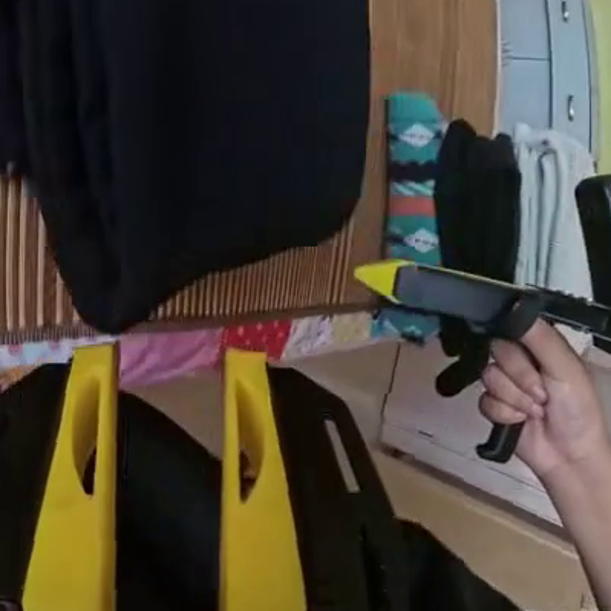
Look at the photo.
### Tell me the distance from the viewpoint to the spot at (454,466). Use mm.
2261 mm

### Depth check: is the spot at (519,101) in front of the spot at (34,254) from the camera's point of view? (Y/N)
N

### Tell me the distance from the viewpoint to the spot at (66,303). Use mm.
204 mm

